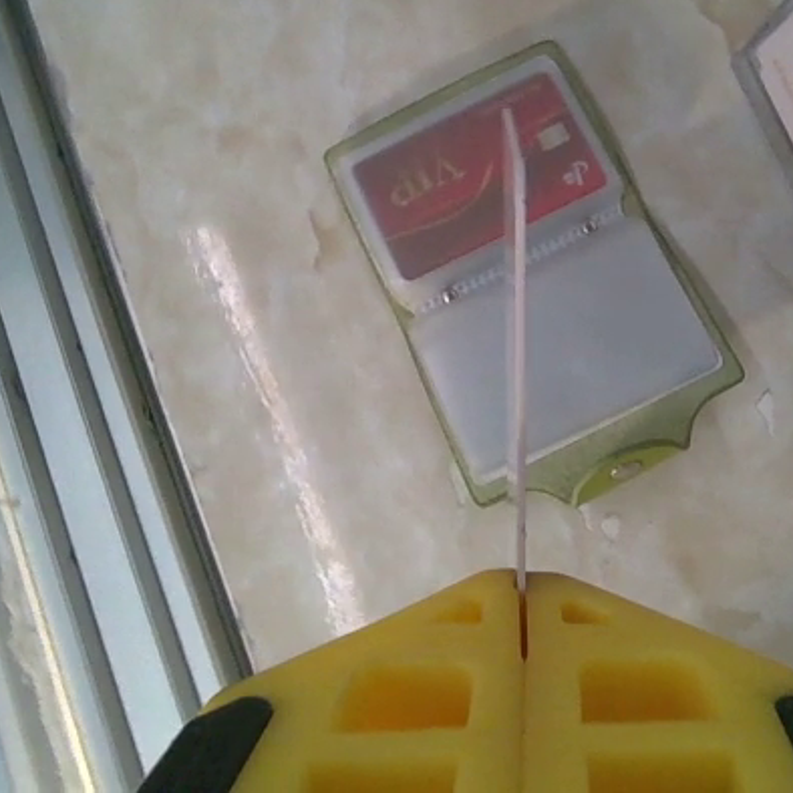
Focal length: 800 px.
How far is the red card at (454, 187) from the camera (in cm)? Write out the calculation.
Actual size ≈ 8.7 cm
Edge pixels: (376, 227), (578, 126)
Apparent size = √((578 - 376)² + (227 - 126)²) = 226 px
Distance = focal length × actual size / apparent size = 800 × 8.7 / 226 = 30.8 cm
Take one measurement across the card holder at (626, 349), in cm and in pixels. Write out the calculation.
Actual size ≈ 16.7 cm
Edge pixels: (433, 96), (629, 477)
Apparent size = √((629 - 433)² + (477 - 96)²) = 428 px
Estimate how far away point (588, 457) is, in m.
0.274
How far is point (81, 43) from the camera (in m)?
0.348
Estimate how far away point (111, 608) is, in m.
0.305
